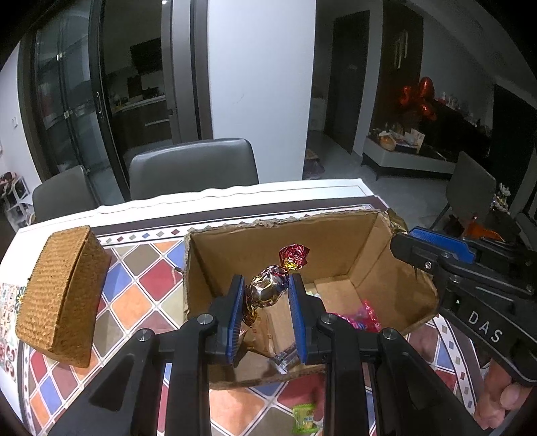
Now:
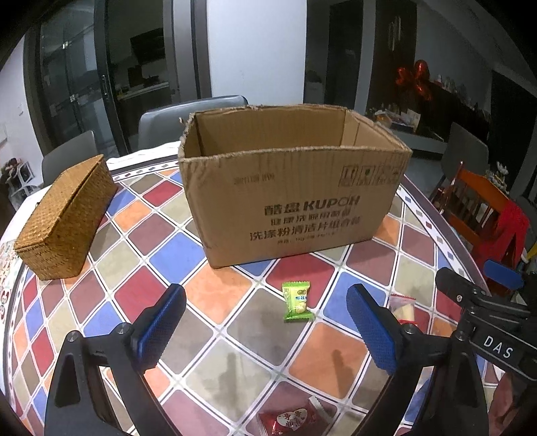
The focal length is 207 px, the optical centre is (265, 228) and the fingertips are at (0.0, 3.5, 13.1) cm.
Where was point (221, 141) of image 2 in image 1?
[226, 255]
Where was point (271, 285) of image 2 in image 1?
[282, 404]
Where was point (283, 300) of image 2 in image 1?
[293, 418]
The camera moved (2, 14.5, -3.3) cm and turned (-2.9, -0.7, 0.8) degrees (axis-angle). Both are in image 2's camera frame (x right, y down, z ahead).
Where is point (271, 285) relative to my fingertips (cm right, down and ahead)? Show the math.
In image 1: (282, 404)
Lens distortion: too large to triangulate
Depth by eye ≈ 23.2 cm
Right of the camera ≈ 0.6 cm
Down from the camera ≈ 6.6 cm
From the fingertips = (right, down, depth) - fingertips = (0.6, 6.6, 23.2) - (0.0, 3.5, 13.1) = (0.6, 3.1, 10.1) cm
Would closing now pinch that exact spot? no
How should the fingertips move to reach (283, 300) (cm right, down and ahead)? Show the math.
In image 1: (293, 418)
Lens distortion: too large to triangulate
Depth by eye ≈ 22.0 cm
Right of the camera ≈ 1.9 cm
Down from the camera ≈ 8.0 cm
From the fingertips = (right, down, depth) - fingertips = (1.9, 8.0, 22.0) - (0.0, 3.5, 13.1) = (1.9, 4.5, 8.9) cm
Would closing now pinch that exact spot? no
